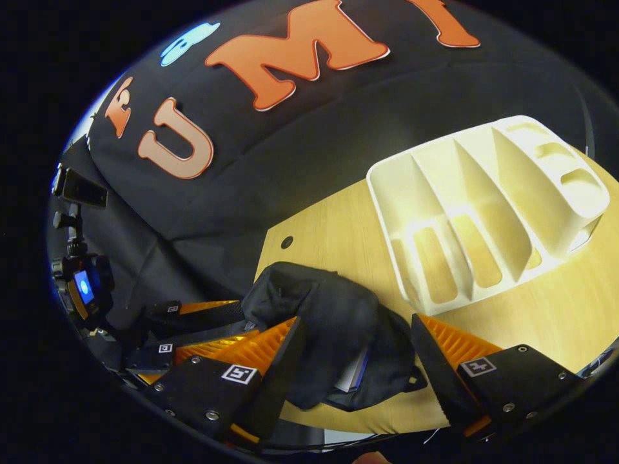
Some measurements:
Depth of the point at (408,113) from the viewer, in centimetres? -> 42.0 cm
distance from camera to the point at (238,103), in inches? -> 16.0 in
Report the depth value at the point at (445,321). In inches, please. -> 9.5 in
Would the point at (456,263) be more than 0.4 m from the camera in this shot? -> no
